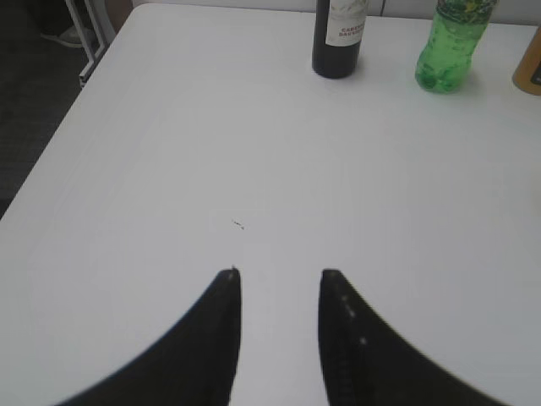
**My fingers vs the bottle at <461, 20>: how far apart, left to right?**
Right 7.5 in.

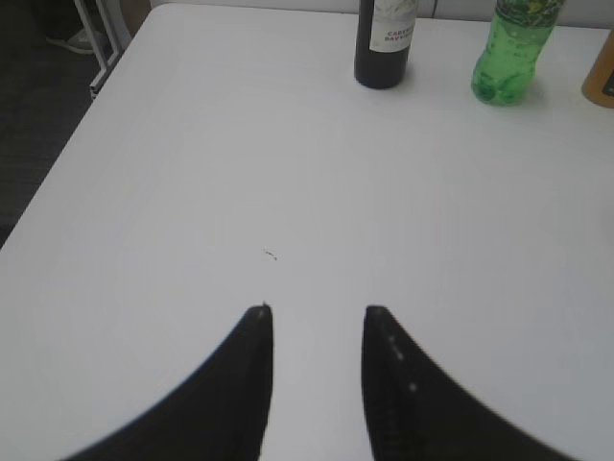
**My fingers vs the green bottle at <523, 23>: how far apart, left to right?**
Right 7.5 in.

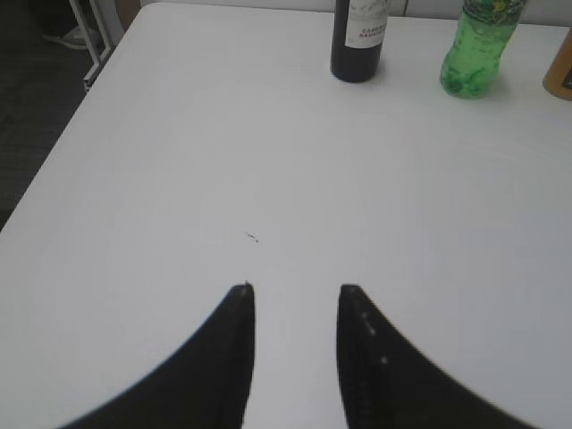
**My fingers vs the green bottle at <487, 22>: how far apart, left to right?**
Right 7.5 in.

